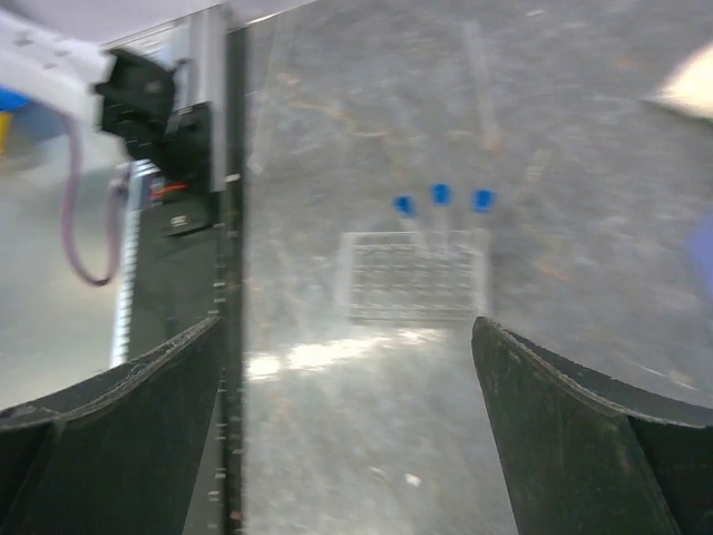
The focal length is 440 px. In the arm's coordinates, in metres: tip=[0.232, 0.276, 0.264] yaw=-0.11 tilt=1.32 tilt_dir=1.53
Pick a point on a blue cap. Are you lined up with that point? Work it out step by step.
Blue cap: pixel (439, 190)
Where the gripper would land if lowered straight down: (423, 415)
Gap right in the picture ≈ 0.033 m
Gap up in the picture ≈ 0.164 m
Picture right, in the arm's axes = (cos(yaw), sin(yaw)) = (cos(-0.11), sin(-0.11)) = (0.994, -0.110)
Picture up, in the arm's axes = (-sin(yaw), cos(yaw)) = (0.110, 0.994)
Move = gap right × picture right + gap up × picture up = 0.033 × (0.994, -0.110) + 0.164 × (0.110, 0.994) = (0.051, 0.159) m
Goal = tip + move = (0.232, 0.276) + (0.051, 0.159) = (0.283, 0.435) m
Distance to move = √(0.051² + 0.159²) = 0.167 m
Lined up (within 0.02 m)? 0.167 ≥ 0.02, so no
